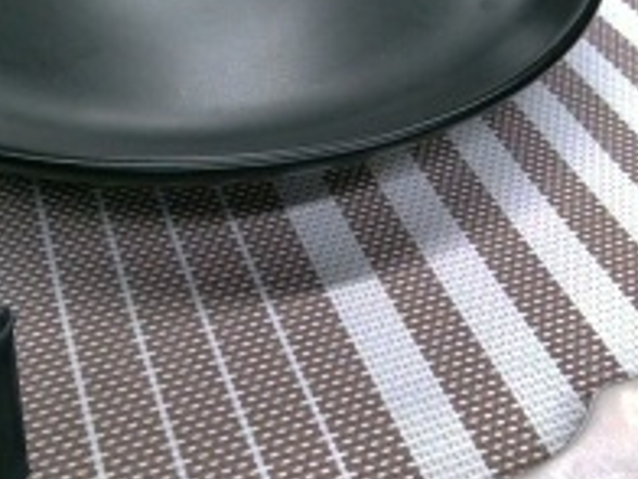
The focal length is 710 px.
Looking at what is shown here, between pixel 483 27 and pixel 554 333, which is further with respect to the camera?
pixel 483 27

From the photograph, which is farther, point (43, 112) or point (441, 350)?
point (43, 112)

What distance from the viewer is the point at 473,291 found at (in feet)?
0.472

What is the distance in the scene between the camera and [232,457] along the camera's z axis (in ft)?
0.385

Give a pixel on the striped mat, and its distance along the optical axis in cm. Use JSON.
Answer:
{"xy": [167, 311], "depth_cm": 13.6}

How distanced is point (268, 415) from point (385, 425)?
0.021 meters

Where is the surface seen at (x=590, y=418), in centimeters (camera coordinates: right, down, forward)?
(4.7, 3.1, 12.1)

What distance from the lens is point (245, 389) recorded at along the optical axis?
126 millimetres

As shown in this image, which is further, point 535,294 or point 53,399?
point 535,294

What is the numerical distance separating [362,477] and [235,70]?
0.107m

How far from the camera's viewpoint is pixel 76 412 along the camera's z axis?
0.398 ft

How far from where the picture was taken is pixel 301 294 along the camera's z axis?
141mm

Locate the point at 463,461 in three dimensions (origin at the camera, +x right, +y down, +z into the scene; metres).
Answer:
(0.025, 0.038, 0.119)

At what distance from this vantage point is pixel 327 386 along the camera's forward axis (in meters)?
0.127

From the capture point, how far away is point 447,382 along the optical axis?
0.424 ft

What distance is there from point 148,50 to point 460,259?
9.5 cm

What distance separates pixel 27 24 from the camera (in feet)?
0.603
